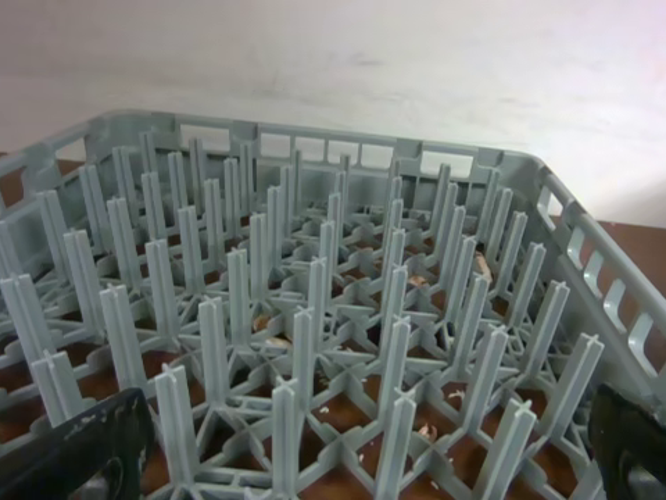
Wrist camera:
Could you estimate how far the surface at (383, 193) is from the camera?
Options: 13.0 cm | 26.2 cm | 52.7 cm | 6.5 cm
52.7 cm

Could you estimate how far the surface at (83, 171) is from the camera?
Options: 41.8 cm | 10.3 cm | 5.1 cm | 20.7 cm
41.8 cm

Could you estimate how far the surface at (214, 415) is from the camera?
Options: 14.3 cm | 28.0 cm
28.0 cm

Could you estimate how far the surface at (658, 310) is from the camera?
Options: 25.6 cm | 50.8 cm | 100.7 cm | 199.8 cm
25.6 cm

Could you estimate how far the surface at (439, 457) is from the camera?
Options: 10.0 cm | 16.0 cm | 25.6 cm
25.6 cm

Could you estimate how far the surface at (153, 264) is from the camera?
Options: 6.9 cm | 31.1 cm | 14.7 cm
31.1 cm

